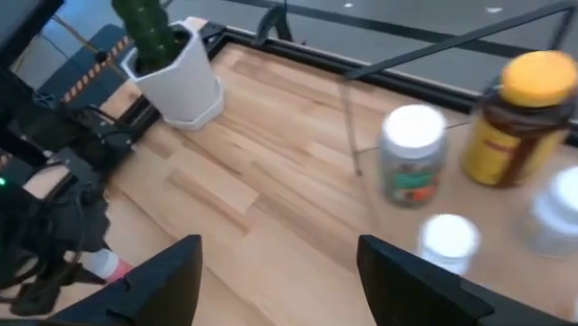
### Imagine wiping the image blank with a sideways stroke beginning at the left border. Does the pink bottle at <101, 261> vanish ahead of the centre point?
Yes

### Under the convention that brightness falls off with distance from the lens in a depth image, which object shows up more brightly, the white cap at <415, 124> or the pink bottle at <101, 261>?
The white cap

### Which side of the frame, right or left, would you cut away to lose the white cap at <415, 124> while keeping the pink bottle at <101, 261>?
Right

### Going from the top of the image toward the bottom, which do you get to later: the white cap at <415, 124> or the pink bottle at <101, 261>?
The pink bottle

### First claim: the pink bottle at <101, 261> is not nearer the camera than the white cap at <415, 124>. Second claim: the white cap at <415, 124> is not nearer the camera than the pink bottle at <101, 261>. Which is mistaken, the first claim or the second claim?
The second claim

### From the wrist camera's view, on which side of the gripper, left or right, could another object sit while sharing the white cap at <415, 124>'s side?
Right

